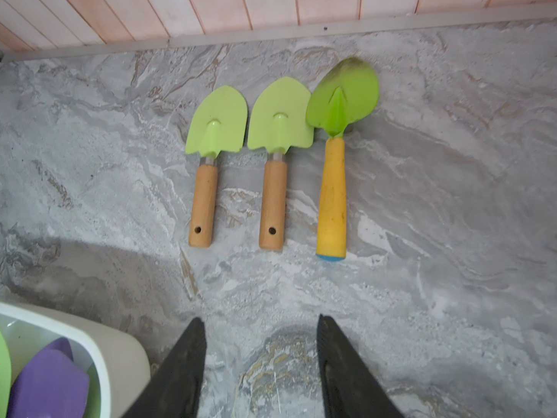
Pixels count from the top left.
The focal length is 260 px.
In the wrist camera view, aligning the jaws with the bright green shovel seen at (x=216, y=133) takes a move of 56 mm left and 9 mm up.
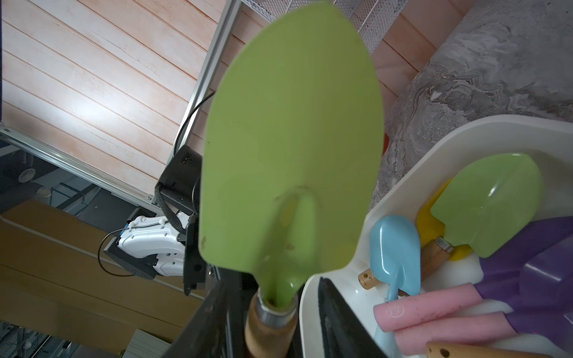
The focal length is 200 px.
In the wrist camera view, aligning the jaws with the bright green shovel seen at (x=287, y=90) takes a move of 3 mm right and 83 mm up.
